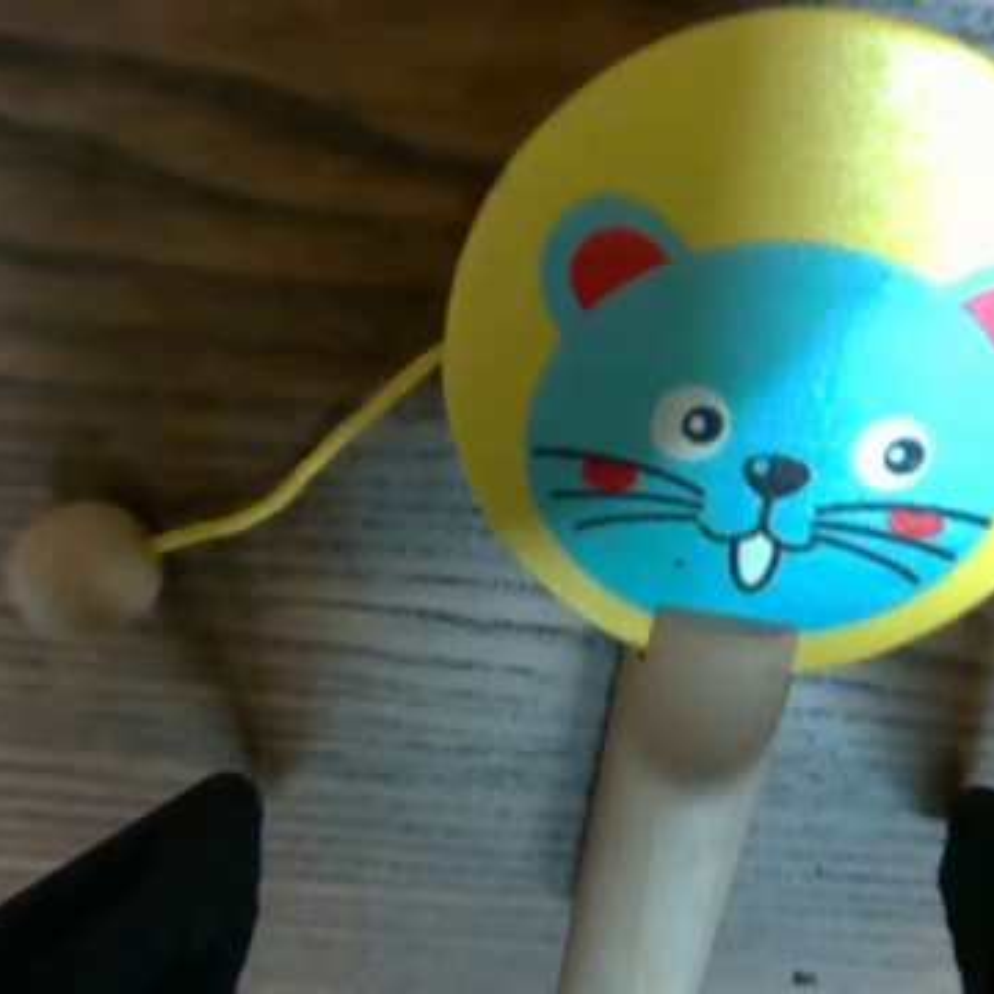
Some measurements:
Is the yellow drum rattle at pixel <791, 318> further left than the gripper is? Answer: No
